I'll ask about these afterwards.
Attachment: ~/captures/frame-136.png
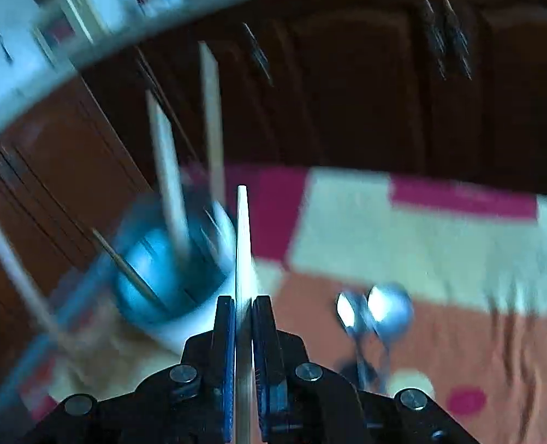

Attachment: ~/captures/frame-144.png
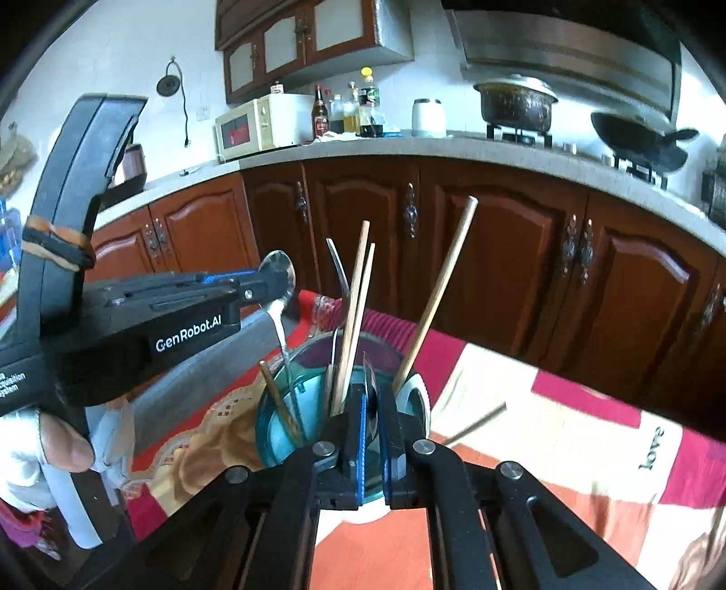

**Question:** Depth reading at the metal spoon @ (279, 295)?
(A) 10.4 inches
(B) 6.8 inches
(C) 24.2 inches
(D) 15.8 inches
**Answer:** B

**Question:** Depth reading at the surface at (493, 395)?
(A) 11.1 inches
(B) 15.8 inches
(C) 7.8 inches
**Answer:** A

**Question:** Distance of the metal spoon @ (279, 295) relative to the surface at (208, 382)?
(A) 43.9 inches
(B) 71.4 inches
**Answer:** A

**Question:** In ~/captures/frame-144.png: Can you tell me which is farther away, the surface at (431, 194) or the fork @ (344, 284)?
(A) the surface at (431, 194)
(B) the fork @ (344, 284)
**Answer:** A

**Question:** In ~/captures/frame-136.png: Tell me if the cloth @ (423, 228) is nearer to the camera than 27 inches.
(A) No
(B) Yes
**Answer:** B

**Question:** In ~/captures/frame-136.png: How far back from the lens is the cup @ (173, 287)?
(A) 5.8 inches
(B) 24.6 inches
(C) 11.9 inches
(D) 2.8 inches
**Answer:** C

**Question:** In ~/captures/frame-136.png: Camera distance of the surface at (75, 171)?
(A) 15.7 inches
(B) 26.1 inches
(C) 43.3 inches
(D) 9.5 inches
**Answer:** C

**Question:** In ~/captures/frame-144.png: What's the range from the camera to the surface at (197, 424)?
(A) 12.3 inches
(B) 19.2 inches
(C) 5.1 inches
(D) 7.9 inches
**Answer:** A

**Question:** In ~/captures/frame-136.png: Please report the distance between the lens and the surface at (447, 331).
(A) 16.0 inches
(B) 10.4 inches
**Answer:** B

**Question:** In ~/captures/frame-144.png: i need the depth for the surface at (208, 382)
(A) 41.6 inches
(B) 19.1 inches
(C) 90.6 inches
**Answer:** A

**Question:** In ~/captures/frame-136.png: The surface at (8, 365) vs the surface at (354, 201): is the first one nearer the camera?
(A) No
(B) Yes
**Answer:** A

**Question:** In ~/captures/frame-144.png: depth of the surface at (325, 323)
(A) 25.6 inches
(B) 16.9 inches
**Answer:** B

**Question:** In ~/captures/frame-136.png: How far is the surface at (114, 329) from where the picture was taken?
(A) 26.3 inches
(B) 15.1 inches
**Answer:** B

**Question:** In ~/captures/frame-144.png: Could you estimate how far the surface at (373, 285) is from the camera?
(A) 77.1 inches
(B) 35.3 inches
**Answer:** B

